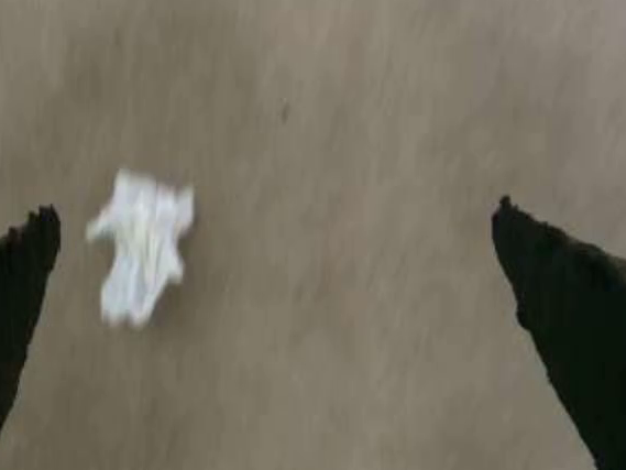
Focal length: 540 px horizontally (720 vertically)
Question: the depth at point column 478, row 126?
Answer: The camera is 43.4 cm from point column 478, row 126.

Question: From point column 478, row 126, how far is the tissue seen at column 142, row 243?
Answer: Looks like 26.9 cm.

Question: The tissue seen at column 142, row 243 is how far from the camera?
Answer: Its depth is about 41.3 cm.

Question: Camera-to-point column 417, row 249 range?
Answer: 41.2 cm, roughly.

